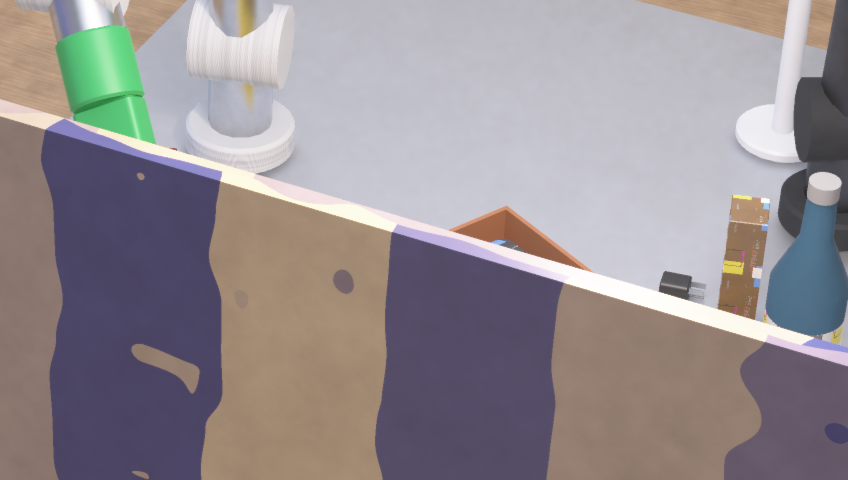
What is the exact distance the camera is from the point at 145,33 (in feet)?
16.133

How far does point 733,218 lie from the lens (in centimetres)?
276.9

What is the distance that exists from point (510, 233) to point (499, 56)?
42.4 cm

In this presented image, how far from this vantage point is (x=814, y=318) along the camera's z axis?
2719 millimetres

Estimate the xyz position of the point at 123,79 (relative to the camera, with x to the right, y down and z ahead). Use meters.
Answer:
(-0.291, -0.155, 2.804)

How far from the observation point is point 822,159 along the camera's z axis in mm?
3051

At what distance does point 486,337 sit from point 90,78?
2.691ft

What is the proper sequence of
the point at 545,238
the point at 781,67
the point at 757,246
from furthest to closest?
the point at 781,67
the point at 545,238
the point at 757,246

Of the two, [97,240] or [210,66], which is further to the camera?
[210,66]

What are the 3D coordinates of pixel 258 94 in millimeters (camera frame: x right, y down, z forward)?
(-179, -158, 3134)

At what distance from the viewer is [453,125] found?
3.260m

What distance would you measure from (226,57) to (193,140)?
12.1cm

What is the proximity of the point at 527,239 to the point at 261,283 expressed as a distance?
859 millimetres

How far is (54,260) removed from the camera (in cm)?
223.8

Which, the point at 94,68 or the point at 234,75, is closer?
the point at 94,68

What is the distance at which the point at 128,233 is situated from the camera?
2.191 m

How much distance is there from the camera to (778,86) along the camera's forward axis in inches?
126.89
